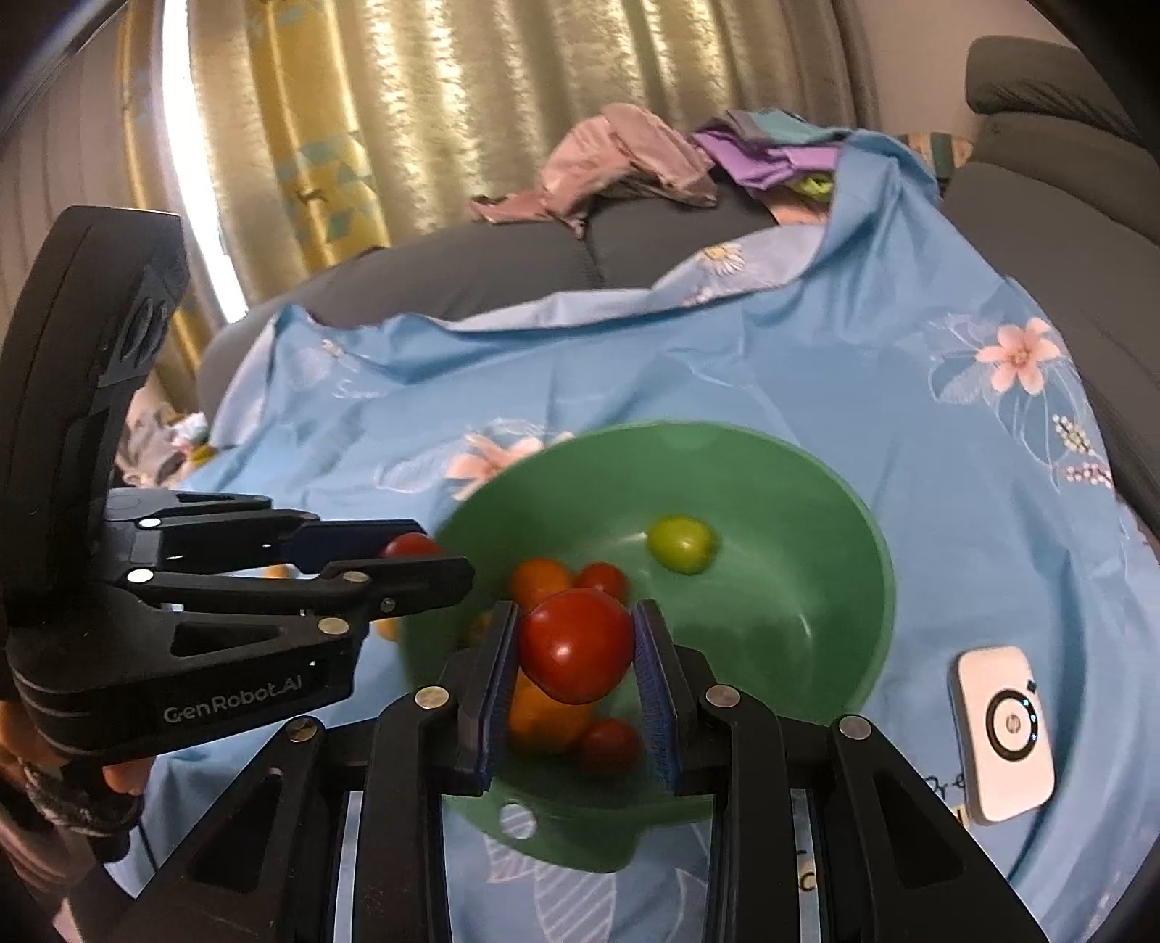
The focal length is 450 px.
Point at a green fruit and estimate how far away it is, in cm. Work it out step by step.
Position in the image: (682, 545)
Edge pixels: (671, 569), (691, 518)
Size in the image = sqrt((691 - 671)**2 + (569 - 518)**2) = 55 px
True size ~ 3.1 cm
Depth = focal length * true size / size in the image = 450 * 3.1 / 55 = 25.4 cm
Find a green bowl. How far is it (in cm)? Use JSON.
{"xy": [791, 614], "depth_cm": 20.4}
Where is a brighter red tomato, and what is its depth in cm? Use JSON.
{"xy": [404, 542], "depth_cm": 15.1}
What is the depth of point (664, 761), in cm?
7.0
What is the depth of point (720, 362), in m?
0.44
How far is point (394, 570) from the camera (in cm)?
12.5
